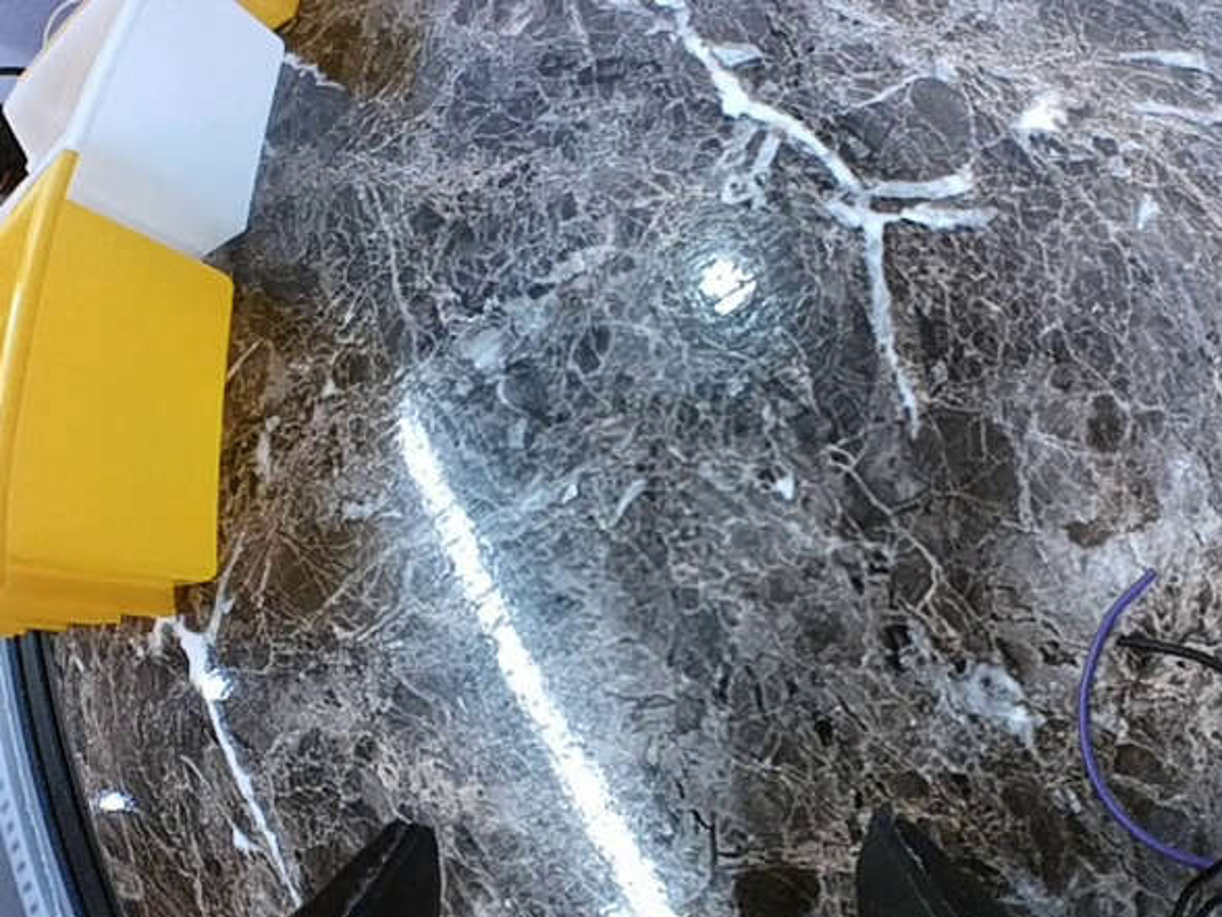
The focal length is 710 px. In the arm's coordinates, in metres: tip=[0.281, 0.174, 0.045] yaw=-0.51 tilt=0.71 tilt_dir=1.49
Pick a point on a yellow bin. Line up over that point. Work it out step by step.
Yellow bin: at (113, 321)
Going straight down, the gripper lands at: (710, 808)
Offset right in the image ≈ -0.152 m
Offset up in the image ≈ 0.112 m
Image right, in the arm's axes = (cos(yaw), sin(yaw)) = (cos(-0.51), sin(-0.51)) = (0.873, -0.488)
Image up, in the arm's axes = (-sin(yaw), cos(yaw)) = (0.488, 0.873)
Move = offset right × image right + offset up × image up = -0.152 × (0.873, -0.488) + 0.112 × (0.488, 0.873) = (-0.078, 0.172) m
Goal = tip + move = (0.281, 0.174) + (-0.078, 0.172) = (0.203, 0.346) m
Length of the move = √((-0.078)² + 0.172²) = 0.189 m
Lined up to begin with (within 0.02 m)? 0.189 ≥ 0.02, so no
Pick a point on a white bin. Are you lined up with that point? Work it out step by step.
White bin: at (154, 88)
Going straight down, the gripper lands at: (710, 808)
Offset right in the image ≈ -0.159 m
Offset up in the image ≈ 0.195 m
Image right, in the arm's axes = (cos(yaw), sin(yaw)) = (cos(-0.51), sin(-0.51)) = (0.873, -0.488)
Image up, in the arm's axes = (-sin(yaw), cos(yaw)) = (0.488, 0.873)
Move = offset right × image right + offset up × image up = -0.159 × (0.873, -0.488) + 0.195 × (0.488, 0.873) = (-0.044, 0.248) m
Goal = tip + move = (0.281, 0.174) + (-0.044, 0.248) = (0.237, 0.422) m
Length of the move = √((-0.044)² + 0.248²) = 0.252 m
Lined up (within 0.02 m)? 0.252 ≥ 0.02, so no
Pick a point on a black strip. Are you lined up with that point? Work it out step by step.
Black strip: at (98, 915)
Going straight down, the gripper lands at: (710, 808)
Offset right in the image ≈ -0.254 m
Offset up in the image ≈ -0.096 m
Image right, in the arm's axes = (cos(yaw), sin(yaw)) = (cos(-0.51), sin(-0.51)) = (0.873, -0.488)
Image up, in the arm's axes = (-sin(yaw), cos(yaw)) = (0.488, 0.873)
Move = offset right × image right + offset up × image up = -0.254 × (0.873, -0.488) + (-0.096) × (0.488, 0.873) = (-0.269, 0.040) m
Goal = tip + move = (0.281, 0.174) + (-0.269, 0.040) = (0.012, 0.214) m
Length of the move = √((-0.269)² + 0.040²) = 0.272 m
Lined up (within 0.02 m)? 0.272 ≥ 0.02, so no
